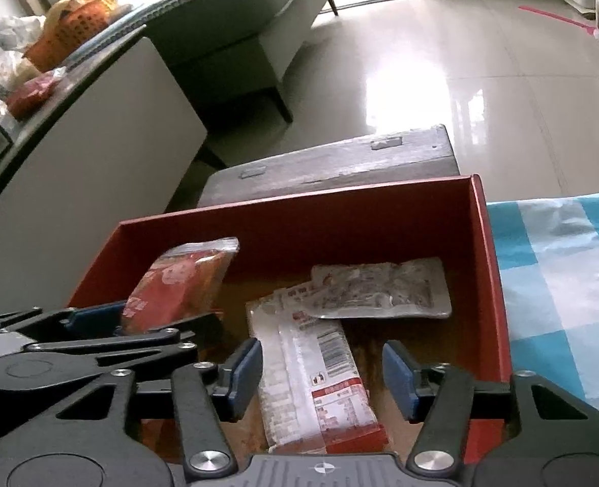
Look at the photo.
which of point x=530, y=236 and point x=3, y=345 does the camera see from farther away -> point x=530, y=236
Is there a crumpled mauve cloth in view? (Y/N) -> N
Give a pixel on a pale flat sachet, and its distance along the optical axis in centimeters. -> x=381, y=291, 23 cm
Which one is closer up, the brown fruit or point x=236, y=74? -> Not in the image
At which pixel can you see the long flat red-and-white packet, and how far away, in centimeters? -> x=315, y=370, 20 cm
